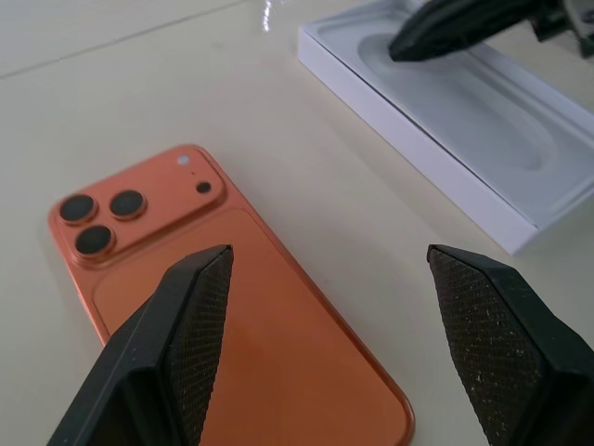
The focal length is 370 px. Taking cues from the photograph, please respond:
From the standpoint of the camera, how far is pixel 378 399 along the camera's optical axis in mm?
128

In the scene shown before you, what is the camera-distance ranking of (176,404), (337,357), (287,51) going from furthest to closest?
(287,51) > (337,357) > (176,404)

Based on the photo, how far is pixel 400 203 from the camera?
189 mm

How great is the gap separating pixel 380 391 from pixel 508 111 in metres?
0.190

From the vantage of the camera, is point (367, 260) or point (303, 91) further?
point (303, 91)

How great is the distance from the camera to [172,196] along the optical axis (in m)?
0.170

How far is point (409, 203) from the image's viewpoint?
189 millimetres

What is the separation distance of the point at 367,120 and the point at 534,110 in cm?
10.6

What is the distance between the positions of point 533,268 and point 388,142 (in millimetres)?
98

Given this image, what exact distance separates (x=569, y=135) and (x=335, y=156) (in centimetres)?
14.0

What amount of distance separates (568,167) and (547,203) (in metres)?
0.039

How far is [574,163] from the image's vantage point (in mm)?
199

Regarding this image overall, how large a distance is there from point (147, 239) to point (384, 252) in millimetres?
108

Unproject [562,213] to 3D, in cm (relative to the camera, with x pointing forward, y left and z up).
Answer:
(16.9, -12.4, 0.5)

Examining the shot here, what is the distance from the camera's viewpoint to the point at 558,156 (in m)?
0.204

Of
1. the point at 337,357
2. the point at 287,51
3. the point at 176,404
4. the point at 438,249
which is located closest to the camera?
the point at 176,404

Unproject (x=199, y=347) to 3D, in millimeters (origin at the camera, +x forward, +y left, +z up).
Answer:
(73, 20, -24)

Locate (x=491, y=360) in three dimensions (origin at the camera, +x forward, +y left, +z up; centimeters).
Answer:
(7.1, -3.8, -2.7)

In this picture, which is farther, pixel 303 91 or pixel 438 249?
pixel 303 91

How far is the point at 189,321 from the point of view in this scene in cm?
6.8

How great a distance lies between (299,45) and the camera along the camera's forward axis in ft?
0.811

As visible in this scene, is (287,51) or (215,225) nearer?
(215,225)

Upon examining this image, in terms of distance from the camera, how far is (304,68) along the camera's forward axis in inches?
9.74
